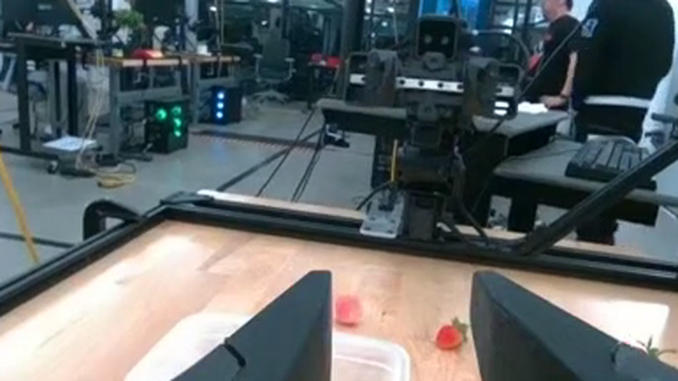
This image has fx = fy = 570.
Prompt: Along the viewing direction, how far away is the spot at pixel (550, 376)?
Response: Somewhere near 2.8 inches.

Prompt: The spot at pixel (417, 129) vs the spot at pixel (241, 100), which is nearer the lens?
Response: Looks like the spot at pixel (417, 129).

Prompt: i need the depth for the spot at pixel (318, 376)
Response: It's 3.4 inches away.

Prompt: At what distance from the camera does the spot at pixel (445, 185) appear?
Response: About 29.9 inches from the camera.

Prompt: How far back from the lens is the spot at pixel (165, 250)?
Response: It's about 28.1 inches away.

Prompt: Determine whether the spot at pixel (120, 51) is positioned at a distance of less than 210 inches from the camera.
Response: Yes

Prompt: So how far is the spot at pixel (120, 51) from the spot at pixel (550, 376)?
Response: Looks like 183.7 inches.

